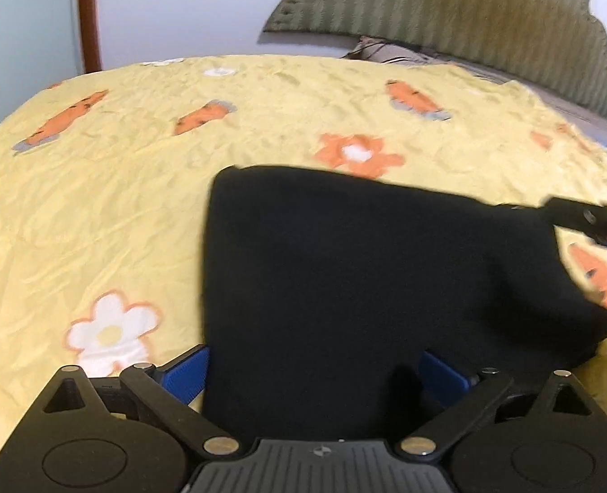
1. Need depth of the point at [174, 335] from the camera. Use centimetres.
~18 cm
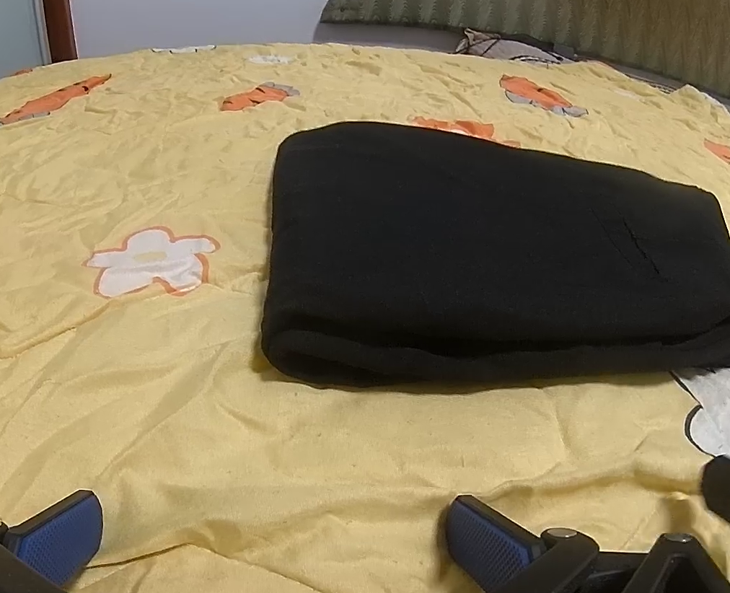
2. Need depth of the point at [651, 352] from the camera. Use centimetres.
~19 cm
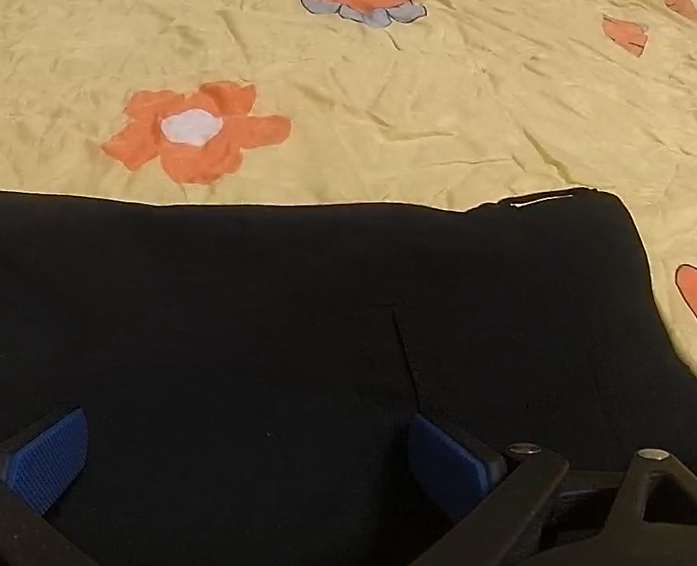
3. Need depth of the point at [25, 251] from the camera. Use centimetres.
~19 cm
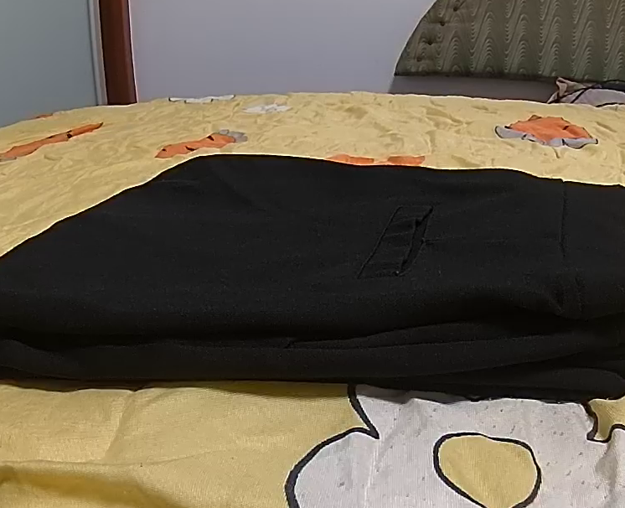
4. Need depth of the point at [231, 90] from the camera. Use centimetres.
~164 cm
